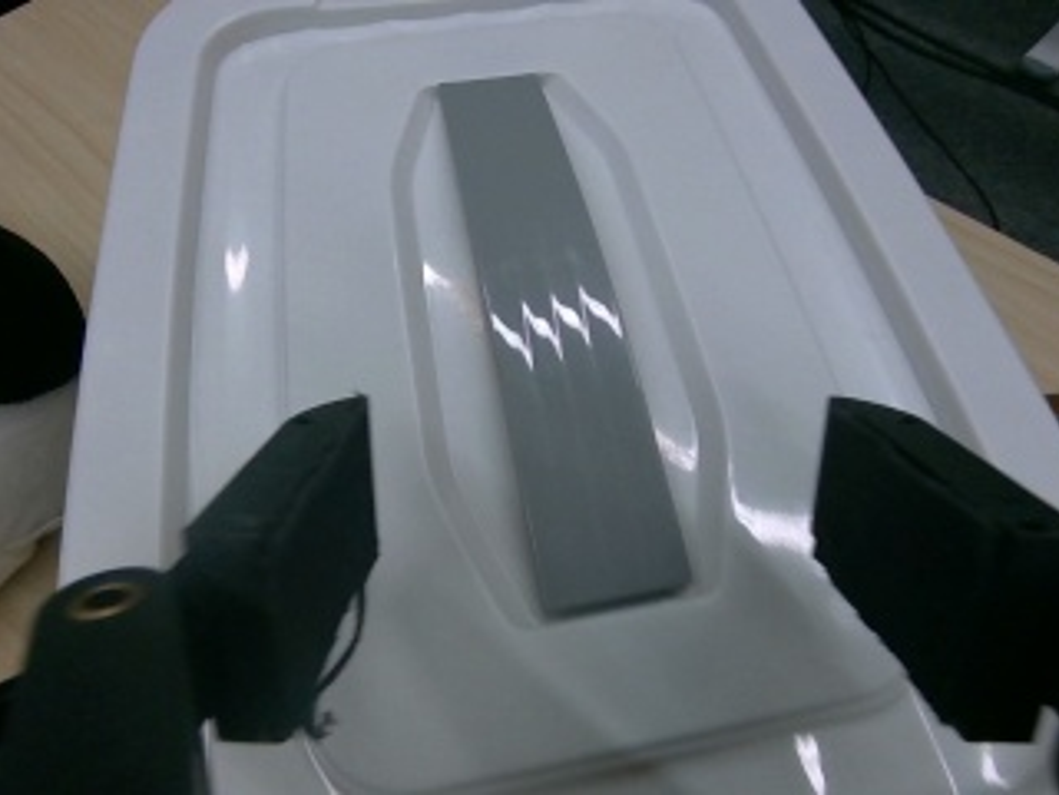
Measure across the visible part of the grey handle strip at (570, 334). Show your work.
Physical size ≈ 3.8 cm
Edge pixels: (493, 354), (621, 322)
Size in the image = √((621 - 493)² + (354 - 322)²) = 132 px
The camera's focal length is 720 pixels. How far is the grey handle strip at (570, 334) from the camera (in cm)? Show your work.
Depth = focal length × physical size / size in the image = 720 × 3.8 / 132 = 20.7 cm
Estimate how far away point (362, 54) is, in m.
0.270
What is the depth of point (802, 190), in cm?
23.6
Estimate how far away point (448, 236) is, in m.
0.225
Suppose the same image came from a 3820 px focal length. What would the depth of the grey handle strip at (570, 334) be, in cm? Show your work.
Depth = focal length × physical size / size in the image = 3820 × 3.8 / 132 = 110.0 cm
